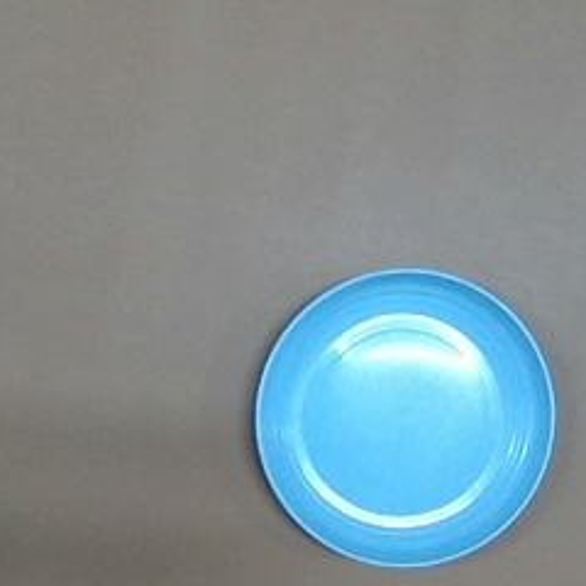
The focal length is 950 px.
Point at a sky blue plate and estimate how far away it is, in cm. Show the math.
Location: (408, 408)
Edge pixels: (257, 417), (555, 417)
Span in pixels = 555 - 257 = 298 px
Physical span ≈ 19.7 cm
Distance from the camera = focal length * physical span / span in pixels = 950 * 19.7 / 298 = 62.8 cm
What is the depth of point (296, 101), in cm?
63.5
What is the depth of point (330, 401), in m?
0.638
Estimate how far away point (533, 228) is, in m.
0.642
